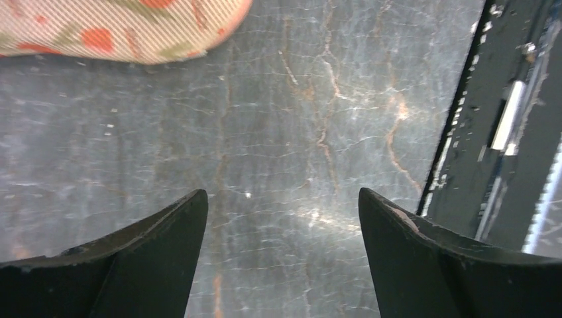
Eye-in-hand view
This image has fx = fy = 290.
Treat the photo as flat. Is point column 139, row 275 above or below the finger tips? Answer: Point column 139, row 275 appears below the finger tips in the photo.
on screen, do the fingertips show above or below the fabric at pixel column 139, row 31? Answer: In the shot, the fingertips are below the fabric at pixel column 139, row 31.
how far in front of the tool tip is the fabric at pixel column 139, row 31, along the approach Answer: 11.6 cm along the approach axis.
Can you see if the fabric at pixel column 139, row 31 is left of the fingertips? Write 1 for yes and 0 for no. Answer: 1
